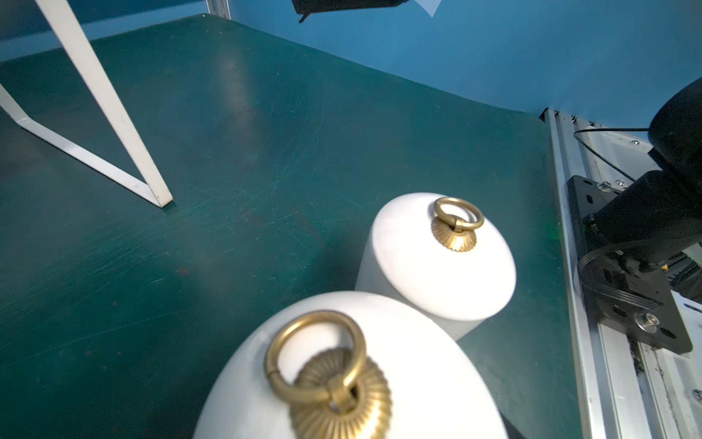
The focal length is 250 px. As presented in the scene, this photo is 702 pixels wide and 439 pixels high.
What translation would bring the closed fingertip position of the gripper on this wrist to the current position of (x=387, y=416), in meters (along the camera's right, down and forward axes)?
(0.008, -0.015, -0.044)

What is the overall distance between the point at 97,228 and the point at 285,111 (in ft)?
0.726

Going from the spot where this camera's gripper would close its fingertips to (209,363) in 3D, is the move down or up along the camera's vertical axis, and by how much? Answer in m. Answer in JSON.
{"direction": "down", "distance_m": 0.021}

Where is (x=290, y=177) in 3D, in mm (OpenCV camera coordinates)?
(-57, -55, 246)

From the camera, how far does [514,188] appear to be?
11.28 inches

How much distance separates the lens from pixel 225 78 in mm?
342

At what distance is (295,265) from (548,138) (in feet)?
1.367

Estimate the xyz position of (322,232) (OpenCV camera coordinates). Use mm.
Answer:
(-21, -3, 213)

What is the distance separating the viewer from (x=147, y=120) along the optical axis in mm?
266

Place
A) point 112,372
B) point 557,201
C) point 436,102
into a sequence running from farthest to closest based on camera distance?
1. point 436,102
2. point 557,201
3. point 112,372

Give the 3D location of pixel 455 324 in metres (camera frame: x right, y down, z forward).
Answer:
(0.047, 0.036, 0.107)

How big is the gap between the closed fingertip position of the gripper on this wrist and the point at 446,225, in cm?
7.3

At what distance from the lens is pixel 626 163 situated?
0.349m

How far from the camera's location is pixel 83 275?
16.6 cm

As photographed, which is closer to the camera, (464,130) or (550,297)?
(550,297)

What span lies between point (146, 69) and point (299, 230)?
326 mm

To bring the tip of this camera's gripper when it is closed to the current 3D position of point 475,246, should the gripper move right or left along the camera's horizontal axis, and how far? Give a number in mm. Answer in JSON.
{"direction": "right", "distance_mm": 59}

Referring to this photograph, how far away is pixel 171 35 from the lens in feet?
1.298

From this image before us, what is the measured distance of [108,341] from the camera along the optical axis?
147mm

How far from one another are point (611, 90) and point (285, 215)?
54.5 cm

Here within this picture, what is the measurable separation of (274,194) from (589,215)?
1.041 feet

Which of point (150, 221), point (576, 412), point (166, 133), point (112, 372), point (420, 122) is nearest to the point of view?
point (112, 372)

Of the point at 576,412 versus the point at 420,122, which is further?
the point at 420,122

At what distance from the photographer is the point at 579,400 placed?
16.3 centimetres

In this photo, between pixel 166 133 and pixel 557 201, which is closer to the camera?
pixel 166 133

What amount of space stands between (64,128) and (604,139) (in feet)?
2.293

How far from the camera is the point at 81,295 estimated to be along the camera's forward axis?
0.159 meters
